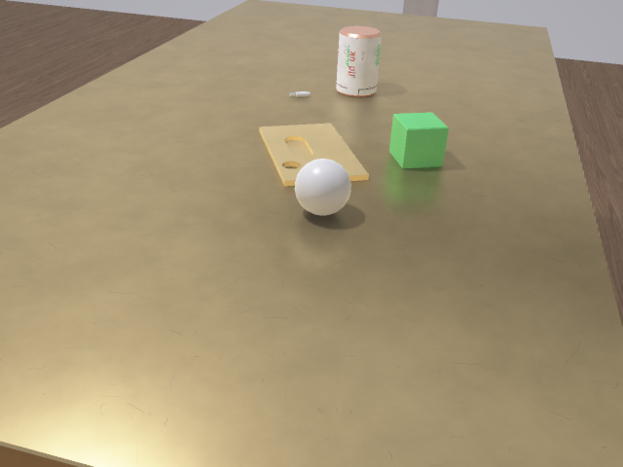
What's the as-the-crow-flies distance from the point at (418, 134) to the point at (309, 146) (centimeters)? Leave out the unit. 16.1
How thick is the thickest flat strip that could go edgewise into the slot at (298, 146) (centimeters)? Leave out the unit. 3.1
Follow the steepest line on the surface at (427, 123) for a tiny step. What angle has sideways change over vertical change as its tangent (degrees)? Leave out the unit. 89
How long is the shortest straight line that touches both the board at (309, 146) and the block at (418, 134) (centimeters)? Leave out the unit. 5.7
